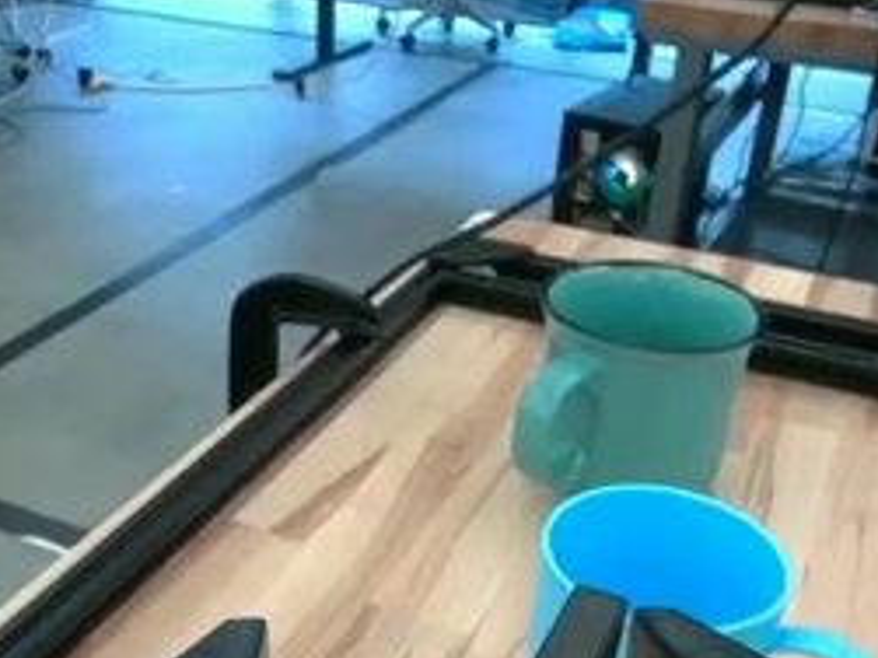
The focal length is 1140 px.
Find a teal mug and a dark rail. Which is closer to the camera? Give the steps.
Teal mug: at (645, 369), depth ≈ 53.0 cm
Dark rail: at (365, 351), depth ≈ 70.5 cm
Depths: 53.0 < 70.5
Answer: teal mug
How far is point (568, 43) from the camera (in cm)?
487.9
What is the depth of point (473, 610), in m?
0.51
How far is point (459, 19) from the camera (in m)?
5.07
